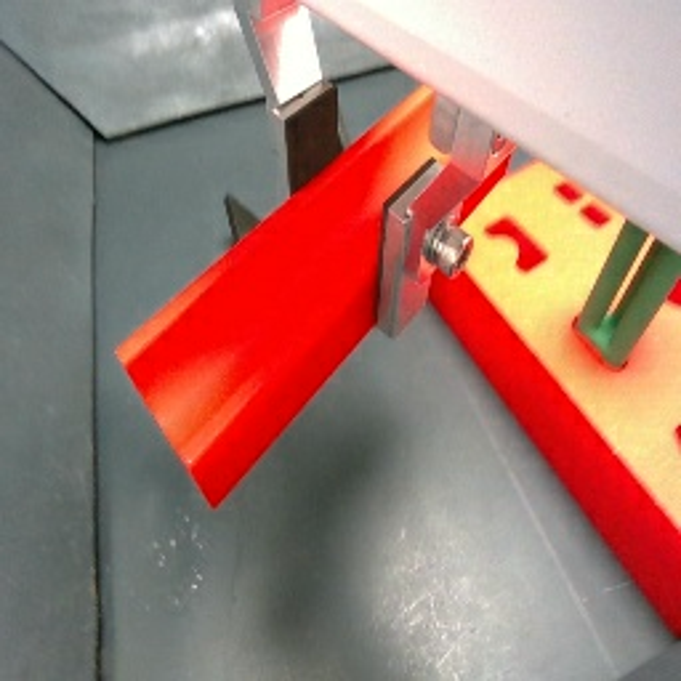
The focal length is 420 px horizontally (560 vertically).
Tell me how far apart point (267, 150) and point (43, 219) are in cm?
21.3

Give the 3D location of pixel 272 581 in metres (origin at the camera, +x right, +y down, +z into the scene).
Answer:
(-0.034, 0.103, 0.235)

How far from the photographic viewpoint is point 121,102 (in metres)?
0.455

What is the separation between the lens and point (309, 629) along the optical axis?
0.223 meters

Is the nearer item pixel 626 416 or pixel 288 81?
pixel 288 81

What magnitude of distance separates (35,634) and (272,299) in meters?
0.191

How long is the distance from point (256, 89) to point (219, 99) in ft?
0.145

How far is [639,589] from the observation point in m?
0.227

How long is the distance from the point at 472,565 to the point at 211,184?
34.6 cm

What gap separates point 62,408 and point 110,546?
0.076m

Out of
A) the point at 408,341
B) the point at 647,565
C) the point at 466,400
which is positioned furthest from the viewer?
the point at 408,341

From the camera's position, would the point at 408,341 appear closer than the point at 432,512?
No

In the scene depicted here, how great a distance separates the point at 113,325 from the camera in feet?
1.086

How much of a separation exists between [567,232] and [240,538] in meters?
0.272

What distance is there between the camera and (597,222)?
0.312 meters

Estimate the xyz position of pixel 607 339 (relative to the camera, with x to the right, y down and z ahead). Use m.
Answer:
(0.160, -0.001, 0.239)

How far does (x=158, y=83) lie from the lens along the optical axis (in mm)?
462

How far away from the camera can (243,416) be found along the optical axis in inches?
4.16

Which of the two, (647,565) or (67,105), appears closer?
(647,565)

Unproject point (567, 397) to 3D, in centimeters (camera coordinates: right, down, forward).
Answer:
(13.2, 2.4, 23.2)

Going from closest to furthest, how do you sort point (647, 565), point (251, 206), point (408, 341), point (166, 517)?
point (647, 565) → point (166, 517) → point (408, 341) → point (251, 206)

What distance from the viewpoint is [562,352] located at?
24.4 centimetres

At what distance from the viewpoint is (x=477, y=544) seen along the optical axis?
0.242 meters
